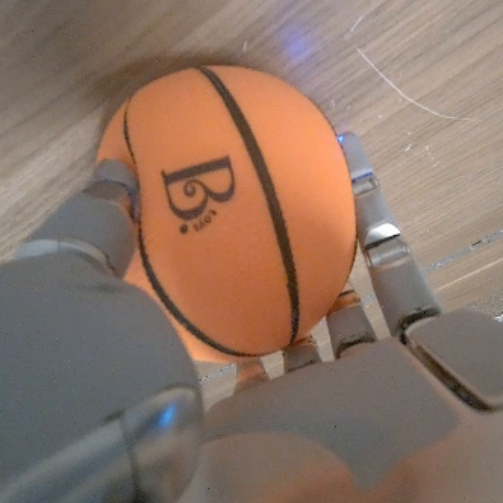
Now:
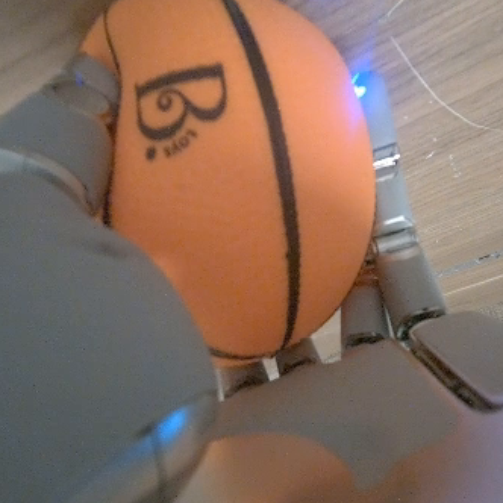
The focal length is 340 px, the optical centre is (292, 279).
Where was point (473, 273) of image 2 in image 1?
[469, 261]
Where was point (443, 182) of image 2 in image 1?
[424, 173]
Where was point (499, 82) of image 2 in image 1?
[457, 76]
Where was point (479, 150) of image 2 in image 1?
[452, 139]
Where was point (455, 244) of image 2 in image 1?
[446, 233]
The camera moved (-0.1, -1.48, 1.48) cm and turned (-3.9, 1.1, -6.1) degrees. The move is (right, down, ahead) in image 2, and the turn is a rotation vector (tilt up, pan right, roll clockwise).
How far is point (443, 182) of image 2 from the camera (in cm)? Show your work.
In image 1: (424, 173)
Lens distortion: small, but non-square pixels can throw off triangulation
Estimated depth ≈ 18.7 cm
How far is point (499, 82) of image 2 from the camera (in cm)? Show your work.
In image 1: (457, 76)
Lens distortion: small, but non-square pixels can throw off triangulation
Estimated depth ≈ 13.7 cm
